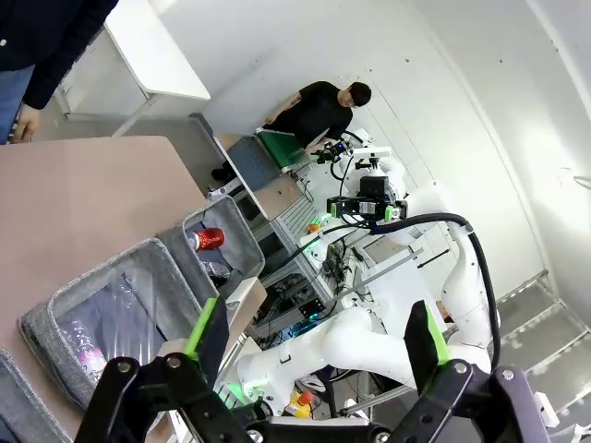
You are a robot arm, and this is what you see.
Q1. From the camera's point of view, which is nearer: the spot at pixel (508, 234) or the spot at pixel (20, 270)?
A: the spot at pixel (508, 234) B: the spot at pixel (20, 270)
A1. B

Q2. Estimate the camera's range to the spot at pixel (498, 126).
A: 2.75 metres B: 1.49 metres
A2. A

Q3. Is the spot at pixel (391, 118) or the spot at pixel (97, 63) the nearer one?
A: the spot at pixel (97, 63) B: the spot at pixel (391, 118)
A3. A

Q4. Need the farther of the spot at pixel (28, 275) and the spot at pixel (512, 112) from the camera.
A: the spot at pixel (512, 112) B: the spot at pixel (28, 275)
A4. A

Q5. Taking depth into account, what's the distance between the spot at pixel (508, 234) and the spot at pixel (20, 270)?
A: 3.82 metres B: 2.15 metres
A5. A

